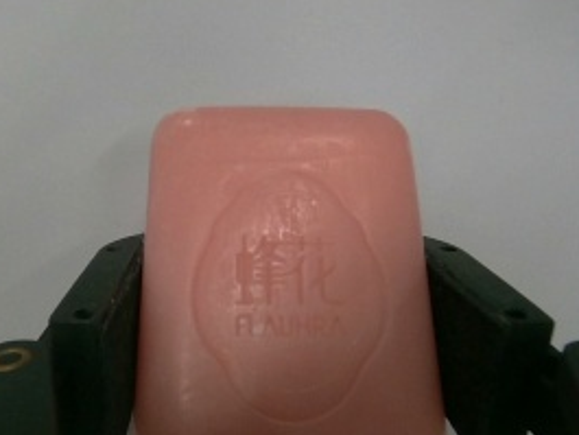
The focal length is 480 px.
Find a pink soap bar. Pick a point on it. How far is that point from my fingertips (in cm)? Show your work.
Where the fingertips would meet: pixel (265, 274), depth ≈ 11.4 cm
Pink soap bar: pixel (291, 409), depth ≈ 7.0 cm
Forward = object depth - fingertip depth = 7.0 - 11.4 = -4.4 cm
Right of the fingertips ≈ 0.0 cm
Down from the fingertips ≈ 1.7 cm
Distance = √(forward² + right² + down²) = √((-4.4)² + 0.0² + 1.7²) = 4.7 cm
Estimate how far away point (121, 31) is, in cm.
13.1
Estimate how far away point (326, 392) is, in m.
0.071
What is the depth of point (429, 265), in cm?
8.3
